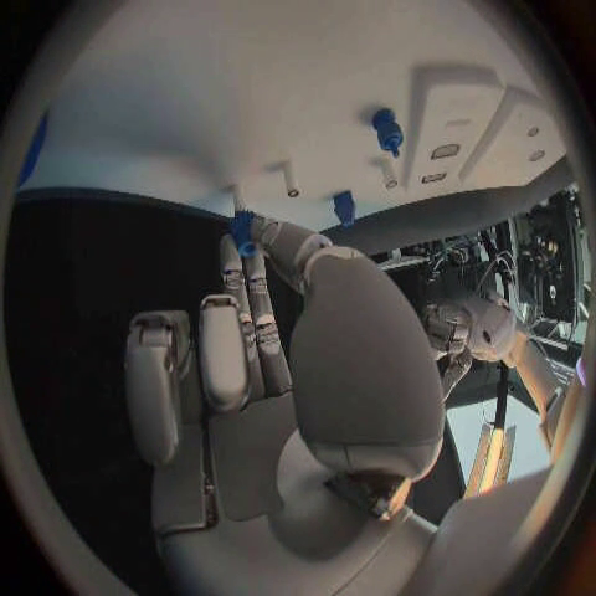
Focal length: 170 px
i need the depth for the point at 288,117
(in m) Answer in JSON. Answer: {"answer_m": 0.066}
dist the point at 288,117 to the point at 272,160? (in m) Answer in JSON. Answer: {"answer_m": 0.031}
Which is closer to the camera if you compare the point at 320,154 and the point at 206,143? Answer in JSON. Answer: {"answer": "point at 206,143"}
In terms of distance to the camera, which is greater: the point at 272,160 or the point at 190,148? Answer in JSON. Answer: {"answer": "point at 272,160"}
